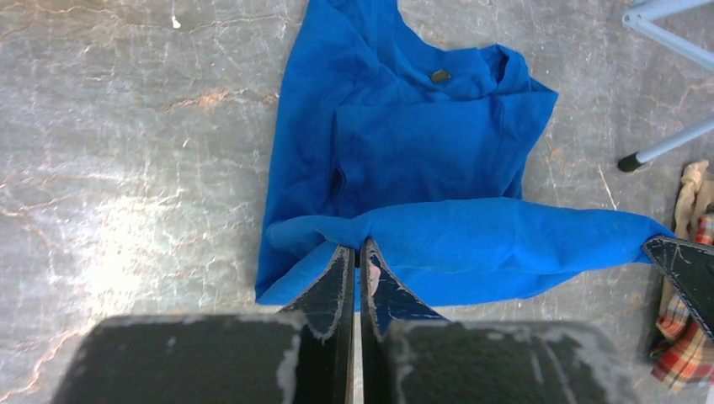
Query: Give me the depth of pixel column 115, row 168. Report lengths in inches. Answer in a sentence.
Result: The depth of pixel column 115, row 168 is 10.1 inches.
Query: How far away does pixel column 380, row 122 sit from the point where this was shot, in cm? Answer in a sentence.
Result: The distance between the lens and pixel column 380, row 122 is 30.6 centimetres.
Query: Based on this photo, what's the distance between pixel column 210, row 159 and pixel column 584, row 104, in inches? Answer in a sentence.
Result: The distance from pixel column 210, row 159 to pixel column 584, row 104 is 16.2 inches.
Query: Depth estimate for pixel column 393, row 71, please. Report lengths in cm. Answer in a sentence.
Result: The distance between the lens and pixel column 393, row 71 is 31.3 centimetres.
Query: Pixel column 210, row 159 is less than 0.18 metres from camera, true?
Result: no
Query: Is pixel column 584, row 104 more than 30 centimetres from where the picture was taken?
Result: yes
